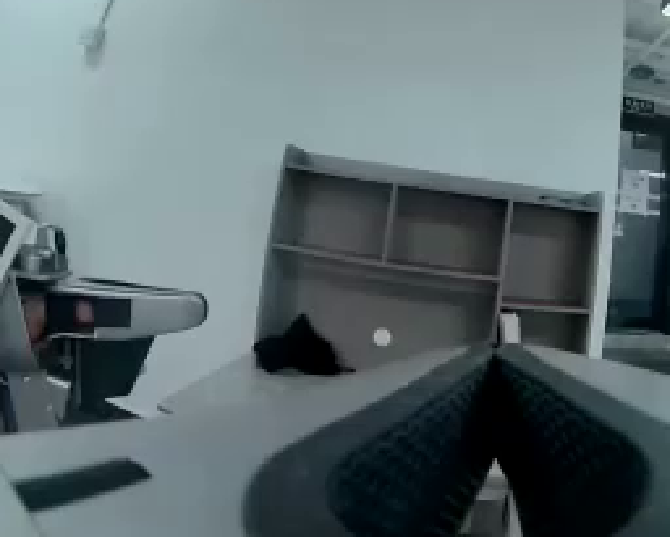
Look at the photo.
Operator: Quick one: depth of the hutch located at (430, 247), in inches? (Use N/A if it's out of view.)
Robot: 44.6
